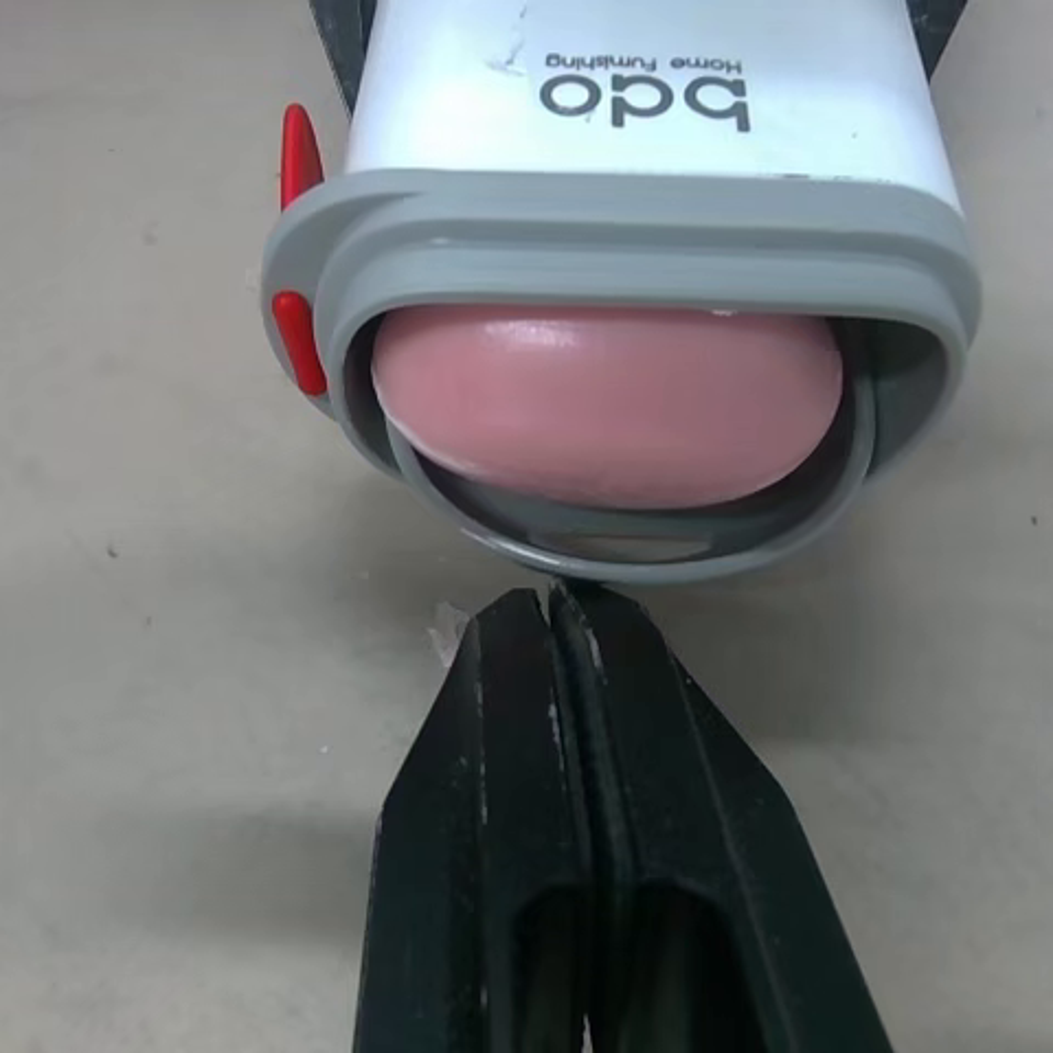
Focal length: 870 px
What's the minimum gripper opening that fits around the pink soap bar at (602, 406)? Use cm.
1.7 cm
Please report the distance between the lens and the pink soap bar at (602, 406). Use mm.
77 mm, roughly.
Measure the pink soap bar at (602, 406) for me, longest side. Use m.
Roughly 0.042 m at its longest.
